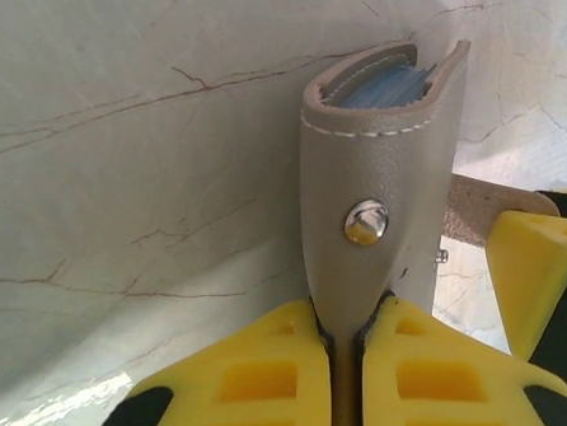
Input: Is the card holder at [375, 168] outside the sphere of radius 2.4 centimetres centered on the gripper fingertips?
A) Yes
B) No
Output: A) Yes
Input: To head to the credit cards at [382, 85], should the card holder at [375, 168] move down or up in the image?
A) down
B) up
Output: B) up
Input: When the credit cards at [382, 85] is moved over to the card holder at [375, 168], does it end up farther from the camera or closer to it?
A) farther
B) closer
Output: B) closer
